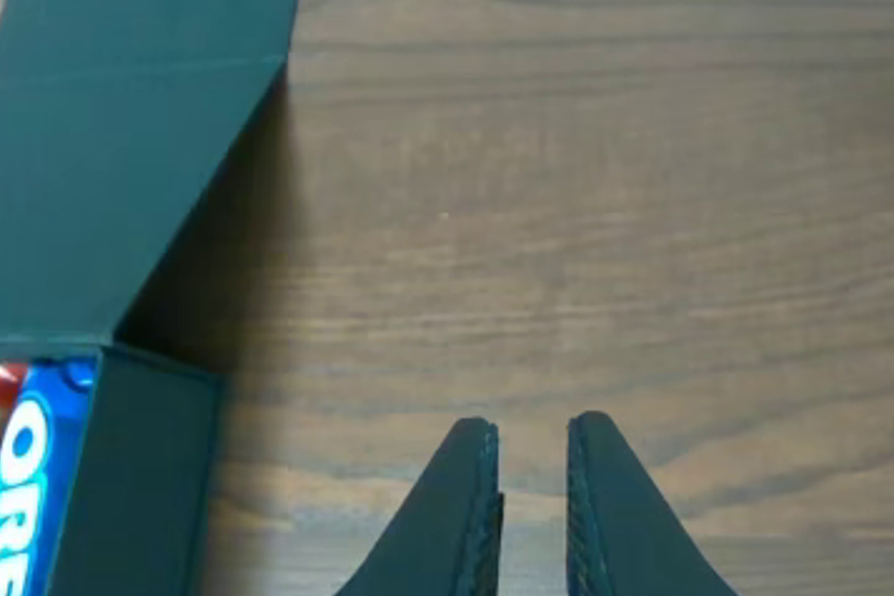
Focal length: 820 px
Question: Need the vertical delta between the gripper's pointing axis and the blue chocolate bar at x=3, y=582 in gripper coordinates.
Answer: Down 0.17 meters.

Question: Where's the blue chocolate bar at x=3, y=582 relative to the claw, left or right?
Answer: Left.

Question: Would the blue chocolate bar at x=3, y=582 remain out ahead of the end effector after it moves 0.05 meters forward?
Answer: Yes.

